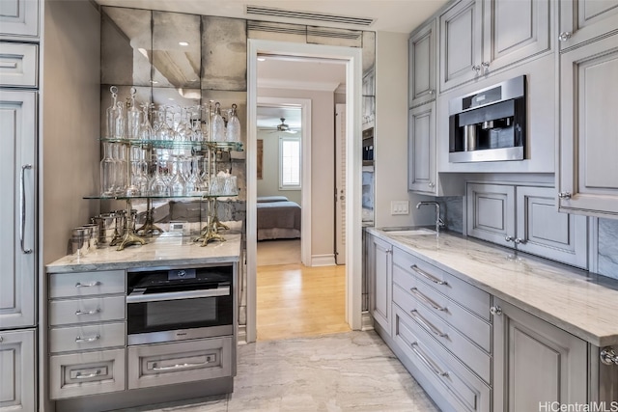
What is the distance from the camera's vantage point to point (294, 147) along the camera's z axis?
10.1 metres

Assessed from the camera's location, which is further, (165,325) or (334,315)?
(334,315)

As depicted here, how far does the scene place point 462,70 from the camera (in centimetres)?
221

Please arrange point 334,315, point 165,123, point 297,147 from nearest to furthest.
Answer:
point 165,123 < point 334,315 < point 297,147

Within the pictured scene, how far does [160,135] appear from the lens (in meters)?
2.34

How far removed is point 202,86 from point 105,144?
80cm

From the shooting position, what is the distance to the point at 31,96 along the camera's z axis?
67.4 inches

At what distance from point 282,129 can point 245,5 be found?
5.85 metres

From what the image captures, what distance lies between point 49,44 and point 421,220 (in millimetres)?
2818

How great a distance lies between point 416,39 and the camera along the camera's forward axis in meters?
2.77

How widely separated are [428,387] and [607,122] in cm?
167

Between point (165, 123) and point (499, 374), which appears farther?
point (165, 123)

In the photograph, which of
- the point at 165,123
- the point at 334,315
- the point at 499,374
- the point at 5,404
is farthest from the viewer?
the point at 334,315

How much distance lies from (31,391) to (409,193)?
9.26ft

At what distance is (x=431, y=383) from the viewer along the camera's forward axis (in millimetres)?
1968

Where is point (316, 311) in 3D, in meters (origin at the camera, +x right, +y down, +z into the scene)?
(0.07, 1.05, 3.38)

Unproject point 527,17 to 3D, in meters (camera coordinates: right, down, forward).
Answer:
(1.08, -0.93, 1.68)

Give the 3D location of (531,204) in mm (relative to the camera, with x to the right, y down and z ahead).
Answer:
(1336, -12, 2041)

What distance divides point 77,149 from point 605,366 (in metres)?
2.71

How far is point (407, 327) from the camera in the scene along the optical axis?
7.45 feet

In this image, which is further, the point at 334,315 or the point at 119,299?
the point at 334,315

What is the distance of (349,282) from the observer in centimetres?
298

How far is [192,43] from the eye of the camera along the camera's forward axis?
2.57 meters
